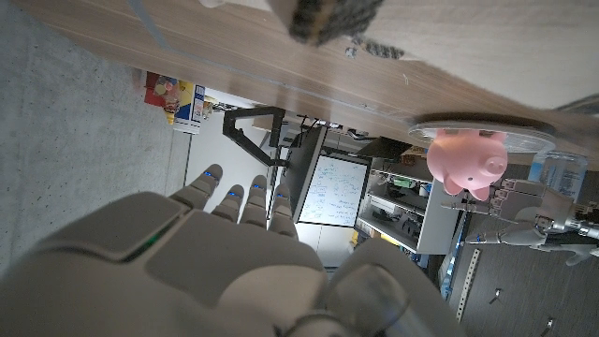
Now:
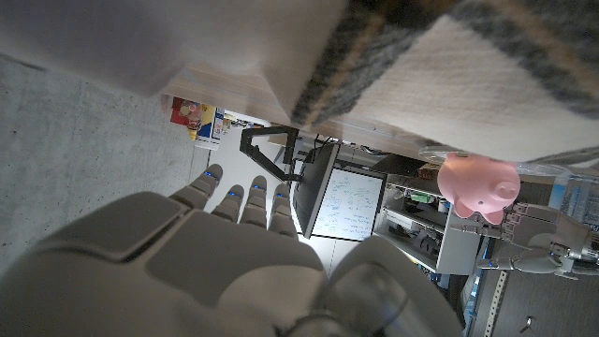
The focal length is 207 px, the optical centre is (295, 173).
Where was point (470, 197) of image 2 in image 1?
[460, 174]
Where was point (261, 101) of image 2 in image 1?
[246, 73]
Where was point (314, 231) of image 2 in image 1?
[301, 218]
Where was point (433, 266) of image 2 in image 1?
[414, 247]
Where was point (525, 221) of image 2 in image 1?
[512, 196]
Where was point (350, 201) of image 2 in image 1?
[336, 188]
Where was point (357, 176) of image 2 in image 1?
[343, 163]
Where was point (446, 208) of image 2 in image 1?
[427, 192]
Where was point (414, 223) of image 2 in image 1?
[396, 207]
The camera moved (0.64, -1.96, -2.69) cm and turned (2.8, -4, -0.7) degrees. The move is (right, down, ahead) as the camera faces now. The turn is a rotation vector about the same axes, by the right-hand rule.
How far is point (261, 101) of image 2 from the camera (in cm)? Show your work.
In image 1: (246, 73)
Lens distortion: small, but non-square pixels can throw off triangulation
Estimated depth ≈ 47.3 cm
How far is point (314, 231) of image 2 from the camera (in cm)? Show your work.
In image 1: (301, 218)
Lens distortion: small
Without the rotation = (301, 218) rotated by (-2.8, 4, 0.7) degrees = (315, 229)
Shift in y = 229 - 231 = -2 px, too small to triangulate
Estimated depth ≈ 258.8 cm
